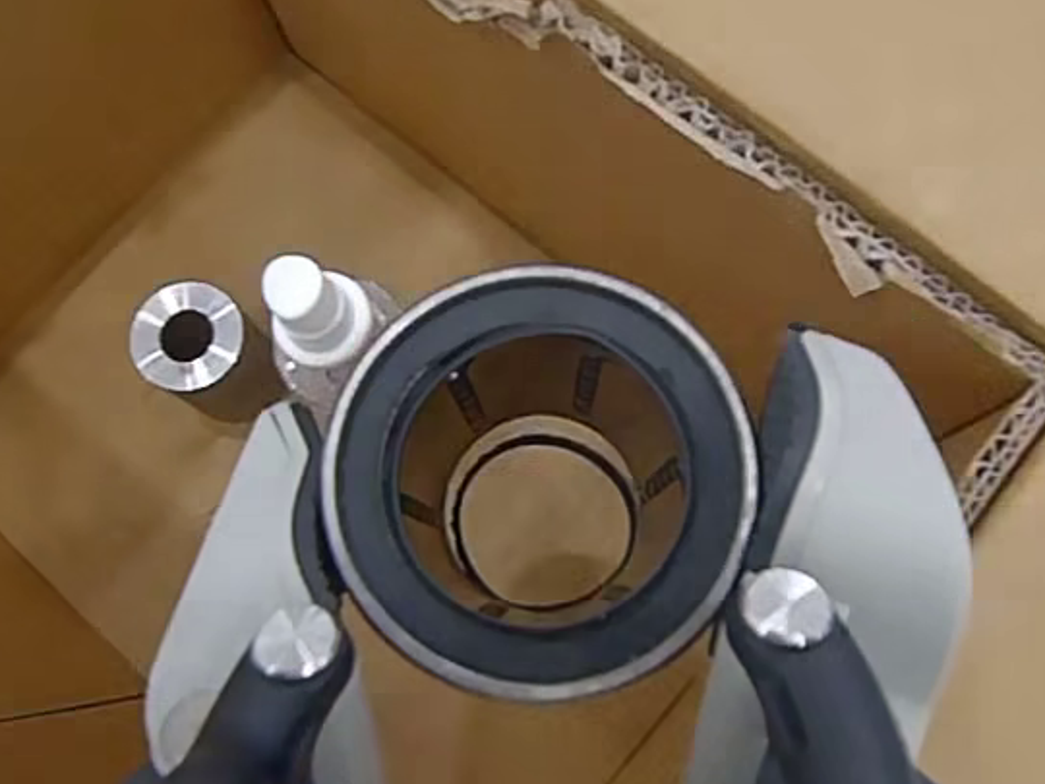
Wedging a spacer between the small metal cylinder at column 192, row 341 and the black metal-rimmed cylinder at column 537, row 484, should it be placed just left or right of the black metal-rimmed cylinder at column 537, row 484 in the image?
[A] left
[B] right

A

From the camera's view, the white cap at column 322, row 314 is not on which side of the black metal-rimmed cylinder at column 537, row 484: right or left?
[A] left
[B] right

B

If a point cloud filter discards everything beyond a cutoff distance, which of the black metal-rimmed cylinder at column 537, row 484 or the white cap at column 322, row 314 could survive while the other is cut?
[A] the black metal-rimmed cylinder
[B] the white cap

B

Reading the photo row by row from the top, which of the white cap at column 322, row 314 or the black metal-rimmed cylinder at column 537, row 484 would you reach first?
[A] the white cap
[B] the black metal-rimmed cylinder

A

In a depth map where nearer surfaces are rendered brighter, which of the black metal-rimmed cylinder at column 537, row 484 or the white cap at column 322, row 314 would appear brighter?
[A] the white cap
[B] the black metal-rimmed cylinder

A

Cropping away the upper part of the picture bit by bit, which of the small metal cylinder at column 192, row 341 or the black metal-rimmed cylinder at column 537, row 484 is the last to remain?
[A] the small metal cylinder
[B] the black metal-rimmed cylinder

B

